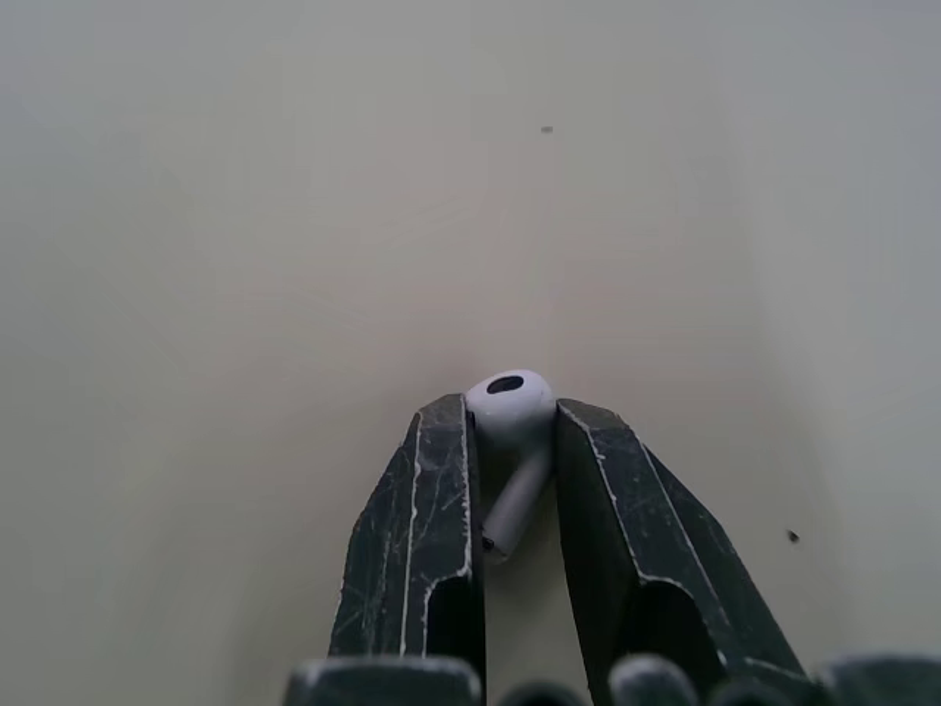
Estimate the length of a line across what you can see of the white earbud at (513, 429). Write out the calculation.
True span ≈ 2.5 cm
Opposite edges: (506, 373), (526, 524)
Span in the image = √((526 - 506)² + (524 - 373)²) = 152 px
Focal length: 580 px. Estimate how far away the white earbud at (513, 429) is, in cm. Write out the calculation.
Depth = focal length × true span / span in the image = 580 × 2.5 / 152 = 9.5 cm
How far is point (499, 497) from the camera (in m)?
0.09
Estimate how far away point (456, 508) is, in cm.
6.6
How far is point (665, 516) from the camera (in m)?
0.07
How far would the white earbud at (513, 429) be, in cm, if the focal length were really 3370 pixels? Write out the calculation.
Depth = focal length × true span / span in the image = 3370 × 2.5 / 152 = 55.4 cm
